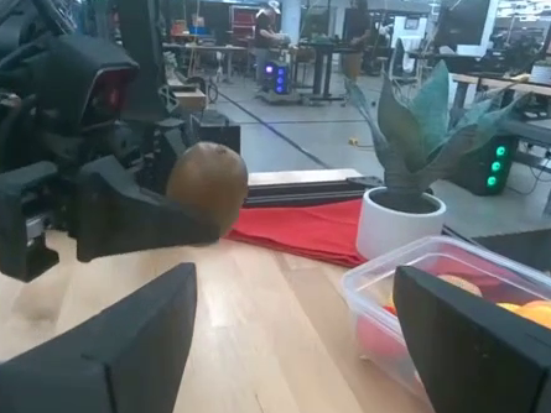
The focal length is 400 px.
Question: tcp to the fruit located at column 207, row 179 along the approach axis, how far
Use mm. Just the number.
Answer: 131

